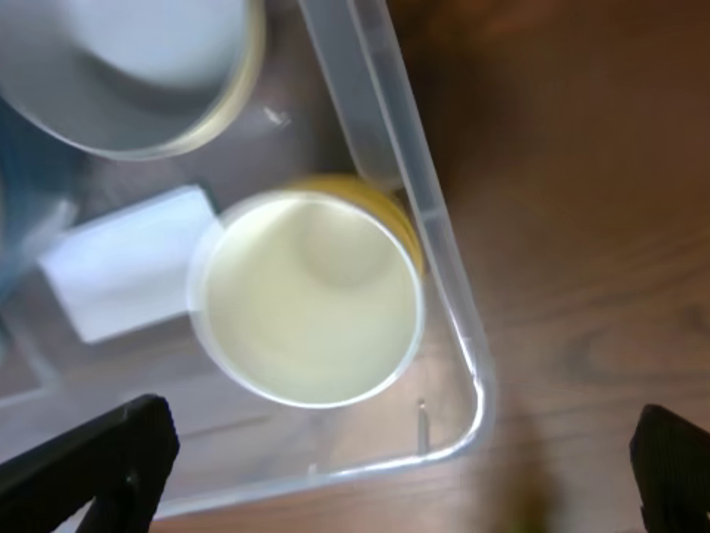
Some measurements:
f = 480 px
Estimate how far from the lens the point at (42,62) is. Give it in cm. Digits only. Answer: 23.2
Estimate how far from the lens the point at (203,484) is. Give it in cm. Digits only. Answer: 37.2
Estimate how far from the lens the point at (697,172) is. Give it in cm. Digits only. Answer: 24.6
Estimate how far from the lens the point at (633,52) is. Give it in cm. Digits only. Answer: 23.3
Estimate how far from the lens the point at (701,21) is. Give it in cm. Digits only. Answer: 22.3
